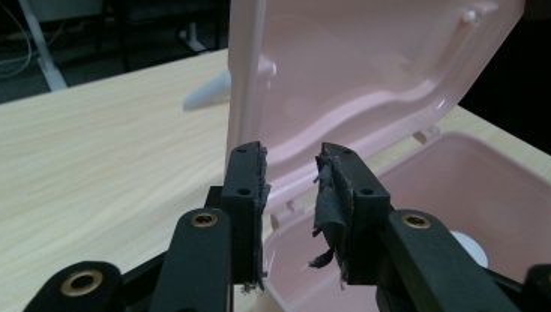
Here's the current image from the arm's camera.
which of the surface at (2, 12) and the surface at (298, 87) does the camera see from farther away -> The surface at (2, 12).
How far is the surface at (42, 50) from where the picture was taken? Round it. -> 140 centimetres.
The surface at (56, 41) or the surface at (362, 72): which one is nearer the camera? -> The surface at (362, 72).
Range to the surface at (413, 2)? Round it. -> 20 centimetres.
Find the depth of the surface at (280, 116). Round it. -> 18 centimetres.
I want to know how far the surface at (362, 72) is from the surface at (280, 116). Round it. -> 7 centimetres.
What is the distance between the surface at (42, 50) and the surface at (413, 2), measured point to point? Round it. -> 169 centimetres.
